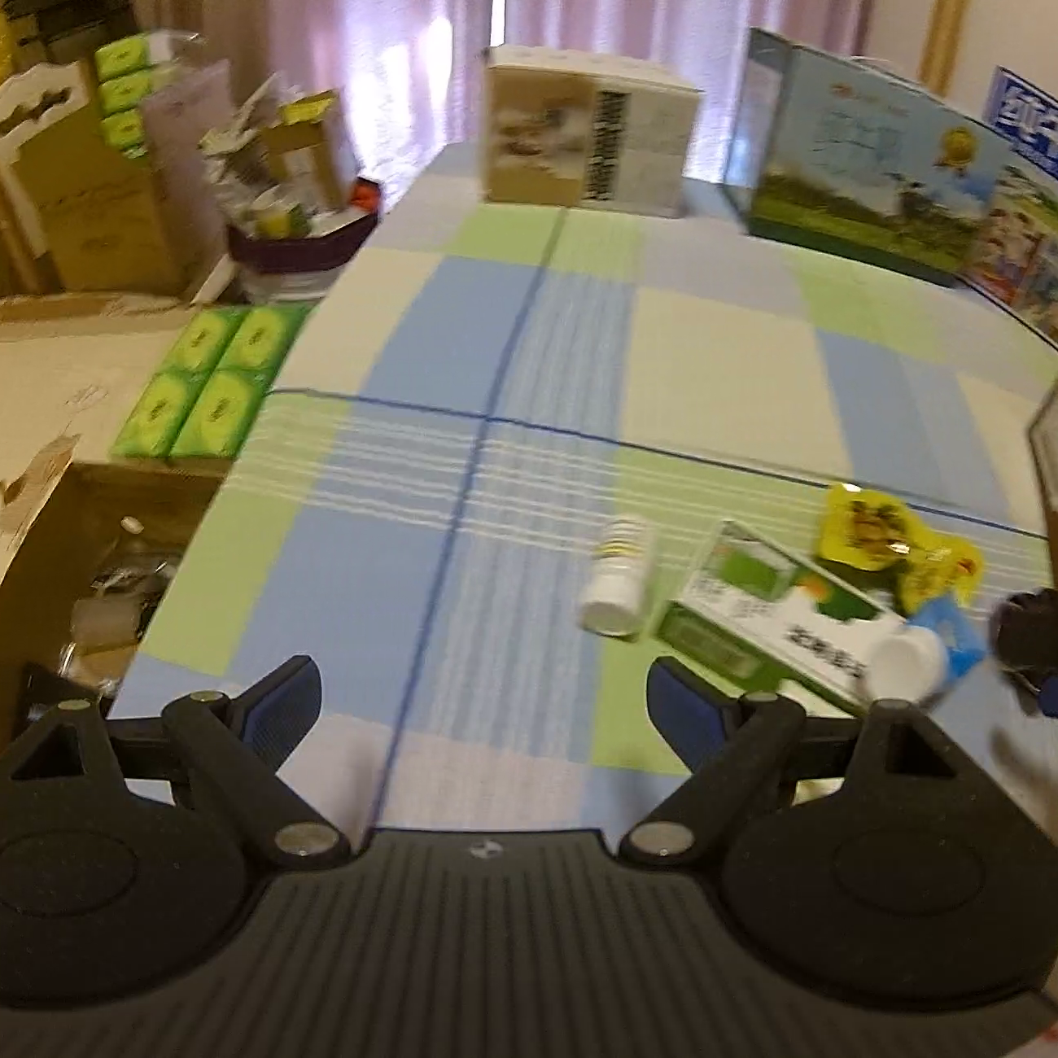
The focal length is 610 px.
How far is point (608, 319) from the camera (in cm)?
38.8
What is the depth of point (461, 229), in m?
0.457
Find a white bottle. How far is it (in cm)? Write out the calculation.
Position in the image: (613, 608)
Endpoints: (608, 636), (628, 516)
Span in pixels = √((628 − 608)² + (636 − 516)²) = 122 px
True span ≈ 5.1 cm
Depth = focal length × true span / span in pixels = 610 × 5.1 / 122 = 25.5 cm
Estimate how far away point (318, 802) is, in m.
0.198
